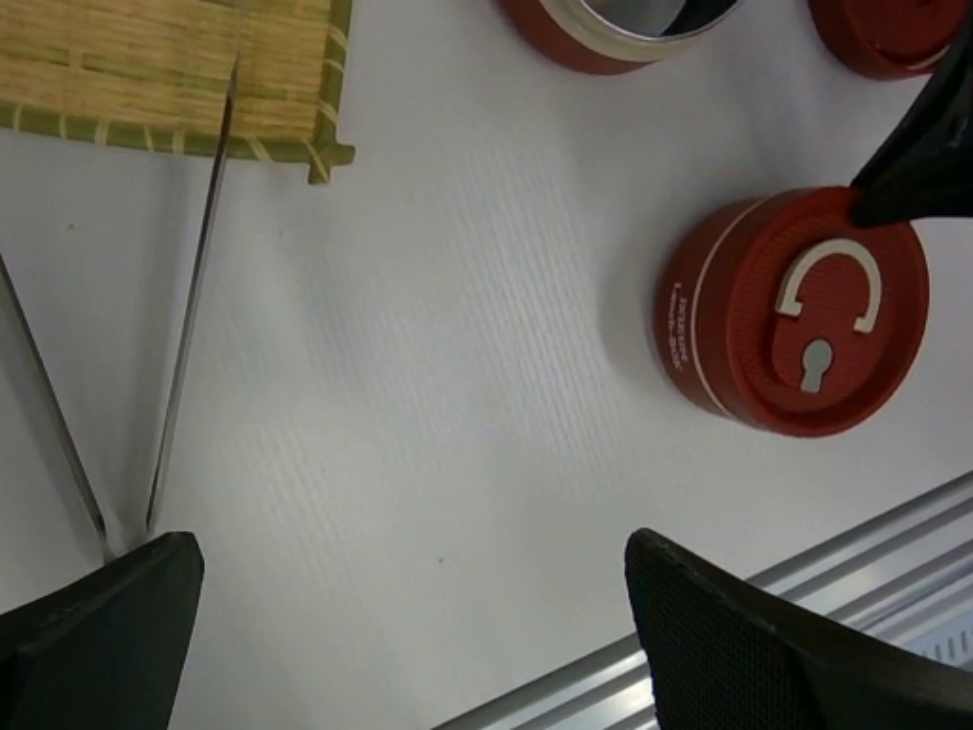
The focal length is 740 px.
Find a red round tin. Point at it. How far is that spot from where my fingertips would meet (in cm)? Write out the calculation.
Where the fingertips would meet: at (406, 550), depth ≈ 14.9 cm
Red round tin: at (790, 316), depth ≈ 33.4 cm
Ahead = object depth - fingertip depth = 33.4 - 14.9 = 18.5 cm
Right of the fingertips ≈ 17.6 cm
Down from the fingertips ≈ -8.2 cm
Distance = sqrt(ahead^2 + right^2 + down^2) = sqrt(18.5^2 + 17.6^2 + (-8.2)^2) = 26.8 cm
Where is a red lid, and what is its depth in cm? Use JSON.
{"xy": [890, 38], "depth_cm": 37.0}
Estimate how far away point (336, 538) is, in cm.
36.7
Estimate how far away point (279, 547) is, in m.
0.361
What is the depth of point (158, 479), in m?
0.335
